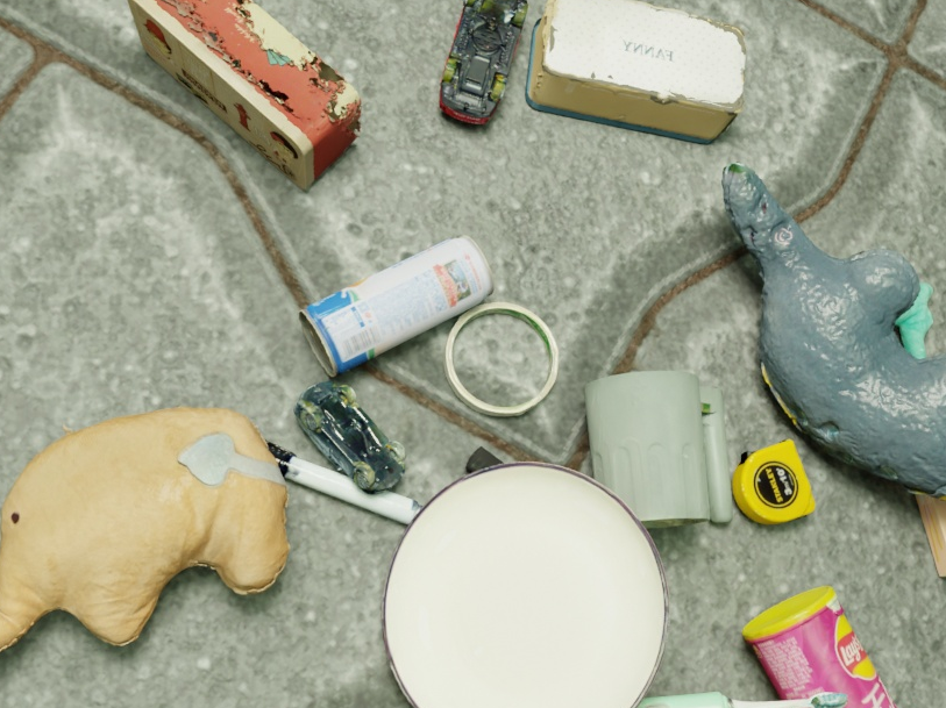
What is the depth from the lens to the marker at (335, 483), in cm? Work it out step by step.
Opposite edges: (267, 448), (419, 509)
Actual size across the line of sight: about 11.4 cm
Size in the image = sqrt((419 - 267)^2 + (509 - 448)^2) = 164 px
Focal length: about 1070 px
Depth = focal length * actual size / size in the image = 1070 * 11.4 / 164 = 74.4 cm
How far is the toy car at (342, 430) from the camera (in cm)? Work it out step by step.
Opposite edges: (309, 387), (394, 488)
Actual size across the line of sight: about 9.1 cm
Size in the image = sqrt((394 - 309)^2 + (488 - 387)^2) = 132 px
Depth = focal length * actual size / size in the image = 1070 * 9.1 / 132 = 73.8 cm
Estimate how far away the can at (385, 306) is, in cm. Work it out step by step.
Opposite edges: (311, 347), (486, 259)
Actual size across the line of sight: about 14.1 cm
Size in the image = sqrt((486 - 311)^2 + (347 - 259)^2) = 196 px
Depth = focal length * actual size / size in the image = 1070 * 14.1 / 196 = 77.0 cm
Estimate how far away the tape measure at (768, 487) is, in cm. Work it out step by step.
Opposite edges: (758, 449), (782, 523)
Actual size across the line of sight: about 5.8 cm
Size in the image = sqrt((782 - 758)^2 + (523 - 449)^2) = 78 px
Depth = focal length * actual size / size in the image = 1070 * 5.8 / 78 = 79.6 cm
